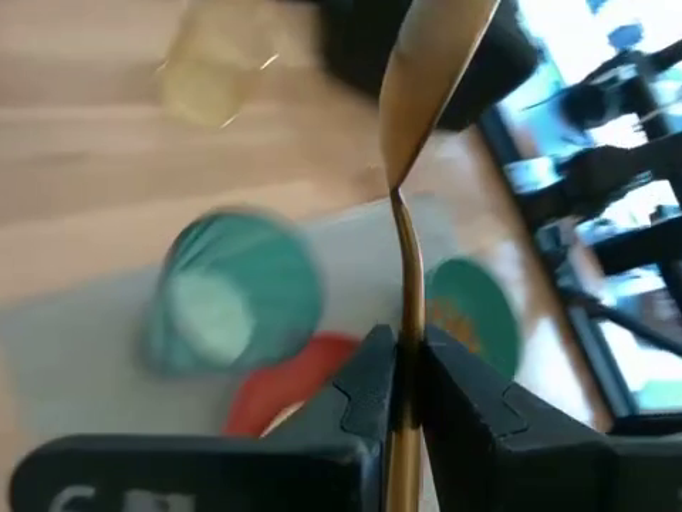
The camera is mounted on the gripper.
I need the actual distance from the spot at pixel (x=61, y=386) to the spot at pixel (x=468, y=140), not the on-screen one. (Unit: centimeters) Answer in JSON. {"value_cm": 62.8}
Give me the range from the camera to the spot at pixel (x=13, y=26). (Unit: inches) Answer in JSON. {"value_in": 15.1}
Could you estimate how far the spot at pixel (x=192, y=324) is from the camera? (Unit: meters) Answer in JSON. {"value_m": 0.240}
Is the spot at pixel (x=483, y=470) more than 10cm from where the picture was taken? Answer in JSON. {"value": false}
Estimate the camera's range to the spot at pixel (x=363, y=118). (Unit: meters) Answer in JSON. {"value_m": 0.599}
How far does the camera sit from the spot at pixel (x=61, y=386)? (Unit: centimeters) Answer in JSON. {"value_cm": 32.1}
